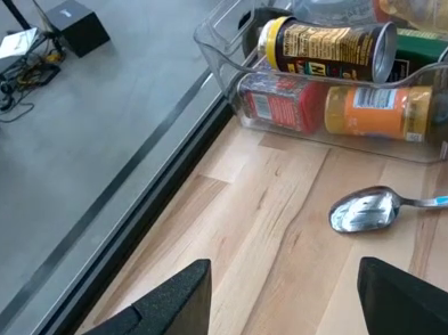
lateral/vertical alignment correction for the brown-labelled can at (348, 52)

That's 0.068 m right and 0.073 m up.

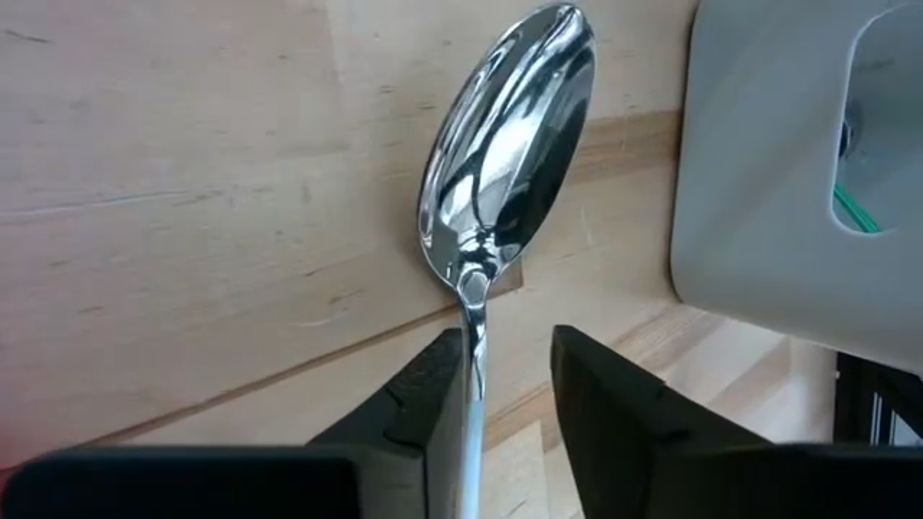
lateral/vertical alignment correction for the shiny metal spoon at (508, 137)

That's 0.001 m left and 0.046 m up.

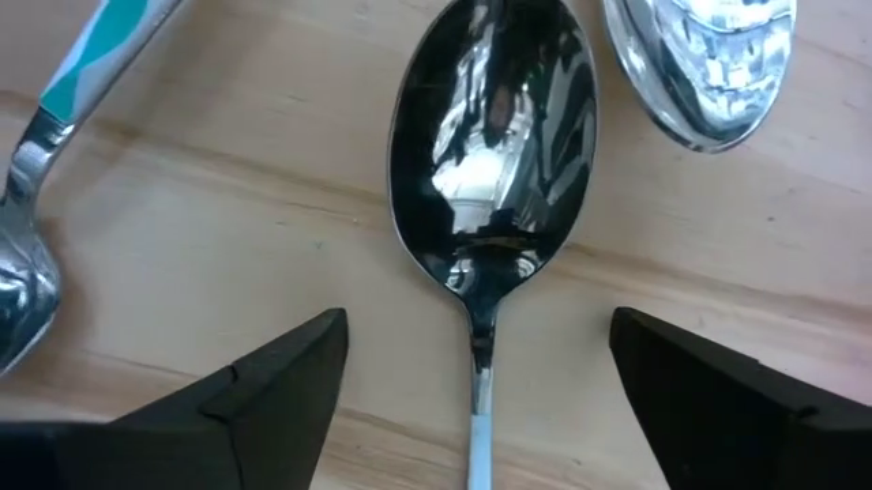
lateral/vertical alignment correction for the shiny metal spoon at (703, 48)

That's 0.037 m right and 0.062 m up.

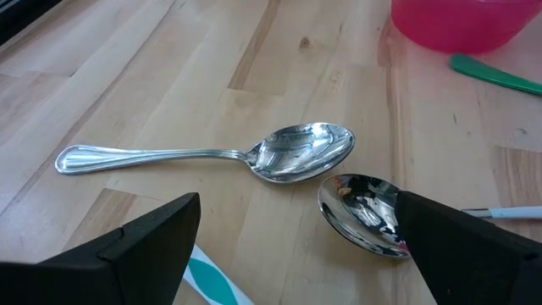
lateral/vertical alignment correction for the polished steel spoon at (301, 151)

That's 0.006 m right and 0.005 m up.

